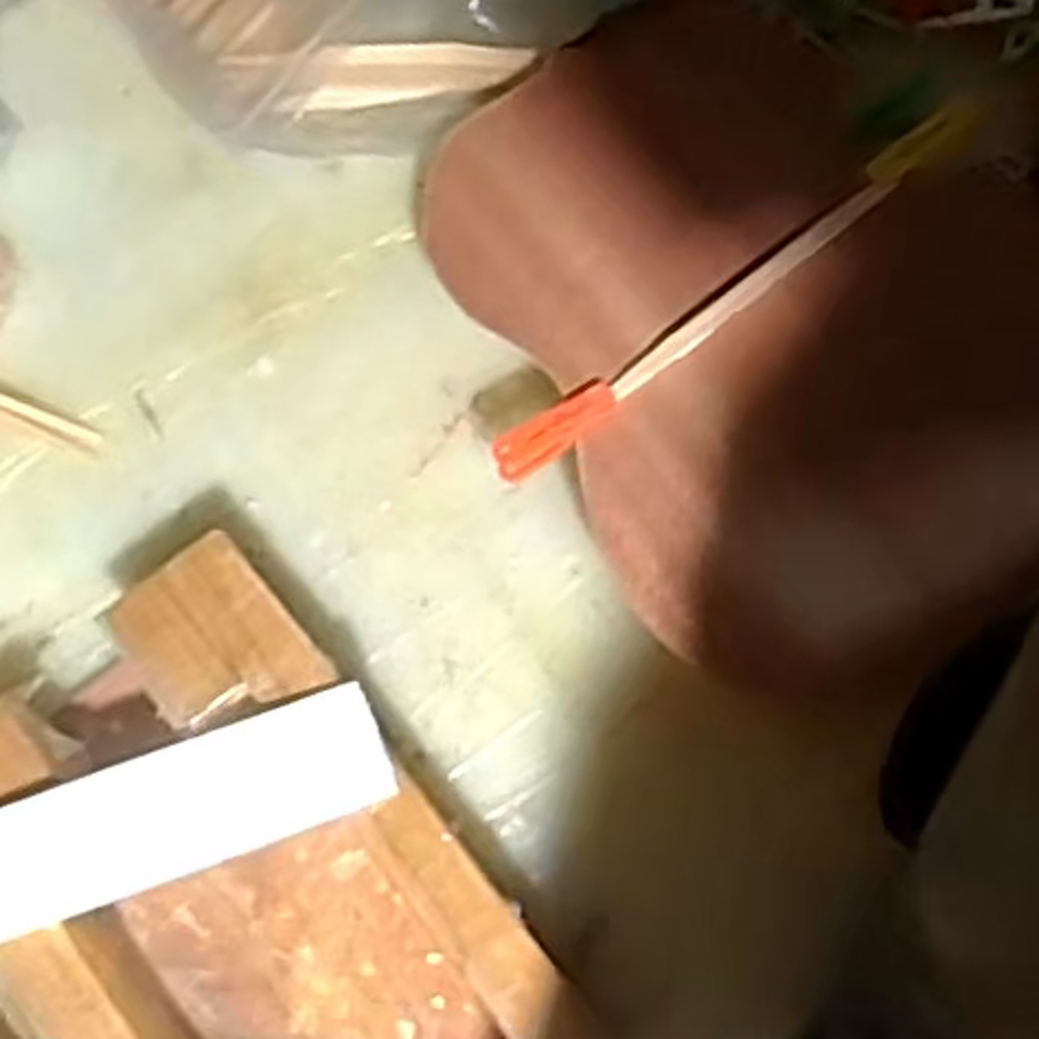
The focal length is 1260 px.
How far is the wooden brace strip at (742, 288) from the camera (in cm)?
54.0
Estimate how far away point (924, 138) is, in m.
0.543
